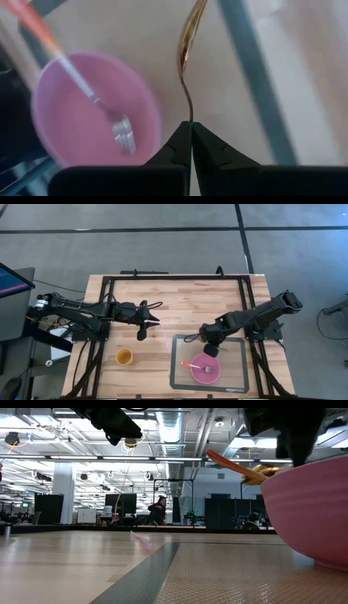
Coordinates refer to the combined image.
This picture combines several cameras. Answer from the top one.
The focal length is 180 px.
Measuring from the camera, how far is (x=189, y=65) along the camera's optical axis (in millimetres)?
195

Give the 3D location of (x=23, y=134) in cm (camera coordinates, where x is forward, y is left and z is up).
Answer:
(28.1, 23.9, -5.6)

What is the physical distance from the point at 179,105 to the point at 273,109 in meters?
0.100

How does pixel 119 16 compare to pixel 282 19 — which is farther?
pixel 119 16

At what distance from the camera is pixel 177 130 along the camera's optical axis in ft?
0.300

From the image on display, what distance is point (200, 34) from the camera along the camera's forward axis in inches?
7.30

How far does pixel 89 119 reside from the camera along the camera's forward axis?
237 millimetres

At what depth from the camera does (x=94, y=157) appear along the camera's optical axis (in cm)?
23.0

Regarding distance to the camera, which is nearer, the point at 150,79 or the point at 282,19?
the point at 282,19

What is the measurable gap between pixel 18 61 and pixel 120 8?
184 millimetres

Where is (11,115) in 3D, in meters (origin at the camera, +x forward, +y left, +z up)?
(0.278, 0.255, -0.025)

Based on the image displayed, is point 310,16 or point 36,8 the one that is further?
point 36,8

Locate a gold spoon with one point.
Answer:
(186, 51)

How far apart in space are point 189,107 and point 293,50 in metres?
0.117

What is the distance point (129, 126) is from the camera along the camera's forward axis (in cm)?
22.7

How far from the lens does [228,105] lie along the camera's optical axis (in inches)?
7.62

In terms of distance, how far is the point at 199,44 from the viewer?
188 millimetres

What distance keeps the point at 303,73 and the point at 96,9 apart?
233 millimetres
